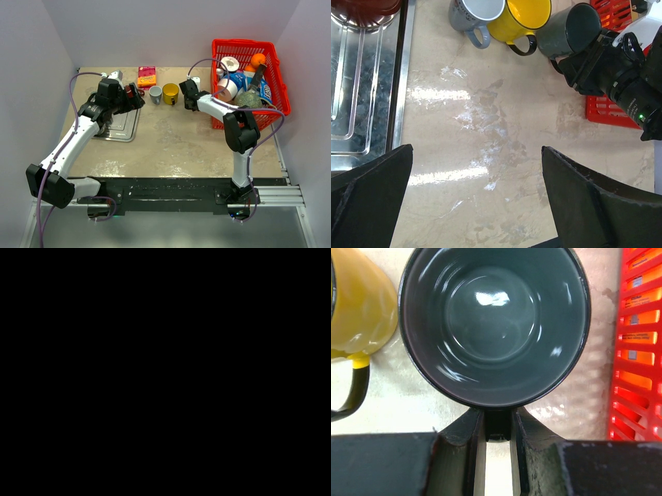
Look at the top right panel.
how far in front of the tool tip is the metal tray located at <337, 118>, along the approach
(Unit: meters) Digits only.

0.115

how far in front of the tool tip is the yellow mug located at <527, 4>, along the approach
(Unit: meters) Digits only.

0.320

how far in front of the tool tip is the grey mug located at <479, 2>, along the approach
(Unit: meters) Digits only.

0.246

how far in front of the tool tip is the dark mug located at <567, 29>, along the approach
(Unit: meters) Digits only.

0.275

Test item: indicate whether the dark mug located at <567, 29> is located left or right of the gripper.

right

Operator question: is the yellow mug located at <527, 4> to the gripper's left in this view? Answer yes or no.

no

